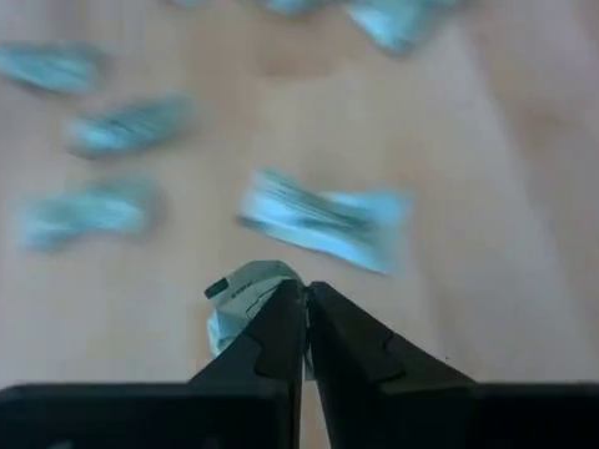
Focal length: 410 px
From where this photo was taken, how far away is the spot at pixel 409,292? (Unit: millimeters)
It's 148 mm away.

Any idea how far the spot at pixel 468,166 is from the spot at pixel 35,213? (Unit: millimeters)
They're about 180 mm apart.

What depth would a depth sensor at the camera report for the spot at pixel 443,197? (Unit: millimeters)
The spot at pixel 443,197 sits about 158 mm away.

From this vantage point, how far off is the spot at pixel 315,193? (Unit: millimeters)
About 162 mm.

Guess how far the spot at pixel 468,166 is from the lens. (Unit: millimeters)
It's 160 mm away.

Guess how far the spot at pixel 35,213 is from the lens. (Unit: millimeters)
Around 167 mm.

